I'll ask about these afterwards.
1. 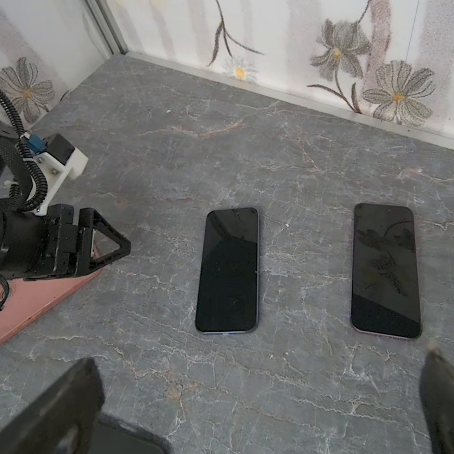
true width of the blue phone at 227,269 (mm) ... 70
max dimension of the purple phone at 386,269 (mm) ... 142
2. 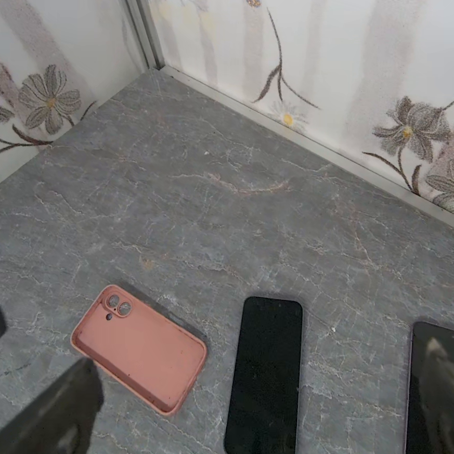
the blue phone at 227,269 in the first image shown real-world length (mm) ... 143
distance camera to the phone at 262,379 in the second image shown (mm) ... 370
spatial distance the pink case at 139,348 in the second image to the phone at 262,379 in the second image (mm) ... 143
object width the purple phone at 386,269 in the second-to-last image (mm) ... 70
